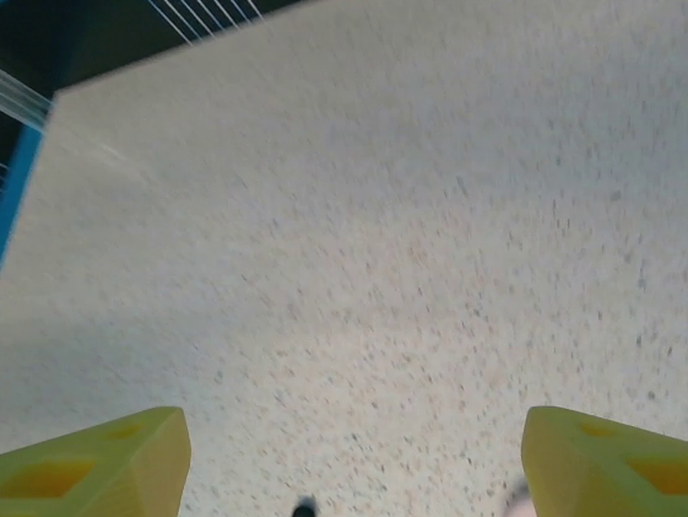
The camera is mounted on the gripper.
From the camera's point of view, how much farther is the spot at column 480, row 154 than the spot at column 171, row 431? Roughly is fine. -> 11 in
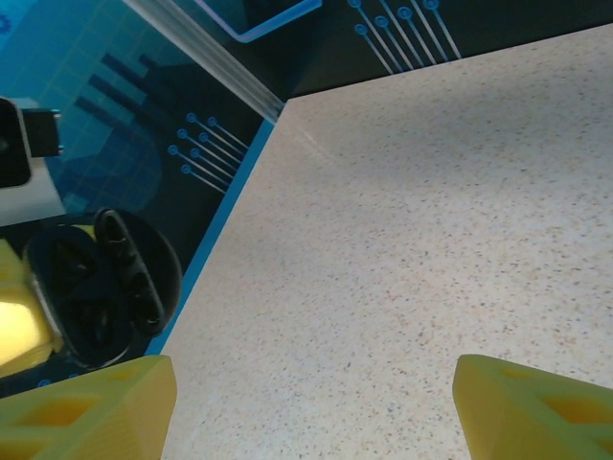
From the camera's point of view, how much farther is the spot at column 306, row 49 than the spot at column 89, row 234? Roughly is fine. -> 19 in
